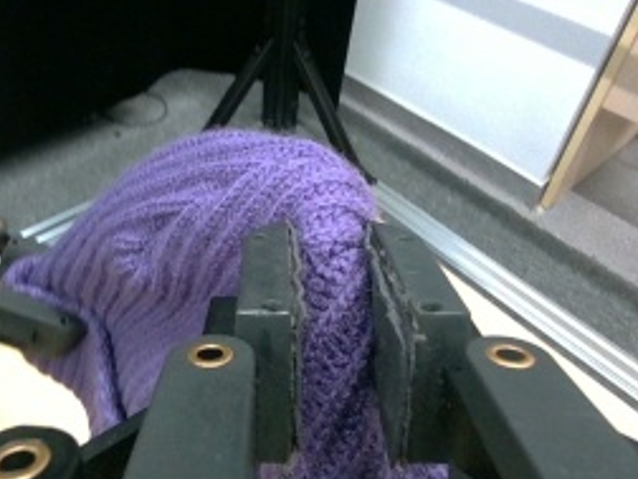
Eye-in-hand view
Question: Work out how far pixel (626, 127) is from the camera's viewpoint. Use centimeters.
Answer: About 160.3 centimeters.

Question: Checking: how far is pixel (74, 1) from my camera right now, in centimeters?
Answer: Roughly 127.6 centimeters.

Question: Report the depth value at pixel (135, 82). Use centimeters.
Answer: About 154.2 centimeters.

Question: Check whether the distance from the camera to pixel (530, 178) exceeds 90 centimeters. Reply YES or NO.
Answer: YES.

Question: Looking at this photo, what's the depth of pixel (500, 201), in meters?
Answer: Close to 1.507 meters.

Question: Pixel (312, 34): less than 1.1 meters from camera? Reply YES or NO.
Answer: NO.

